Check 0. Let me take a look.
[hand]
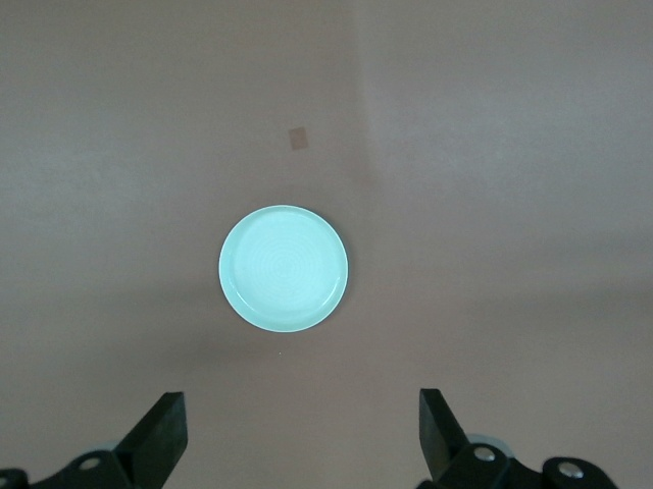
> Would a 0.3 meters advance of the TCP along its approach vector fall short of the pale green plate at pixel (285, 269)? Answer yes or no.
yes
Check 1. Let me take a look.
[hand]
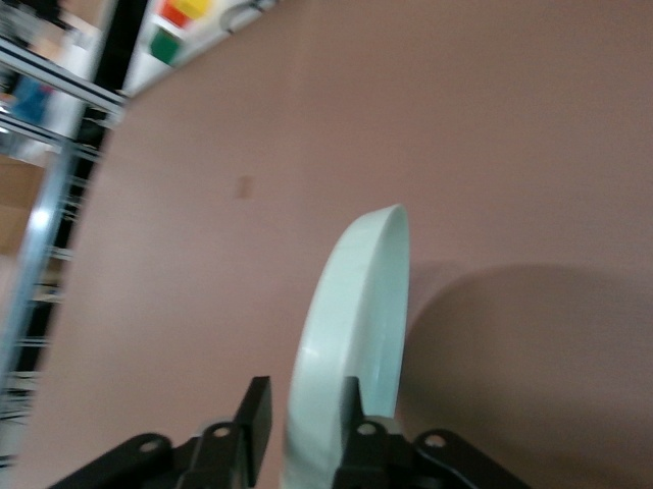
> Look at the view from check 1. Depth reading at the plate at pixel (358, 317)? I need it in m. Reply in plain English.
0.155 meters.
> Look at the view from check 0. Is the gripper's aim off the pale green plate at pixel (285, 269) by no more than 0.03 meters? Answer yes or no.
no
